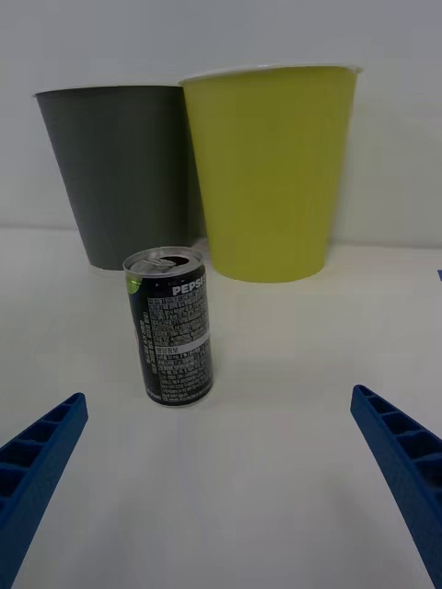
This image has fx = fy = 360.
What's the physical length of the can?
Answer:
about 11.2 cm
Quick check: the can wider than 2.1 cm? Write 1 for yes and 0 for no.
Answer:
1
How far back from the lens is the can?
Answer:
about 22.6 cm
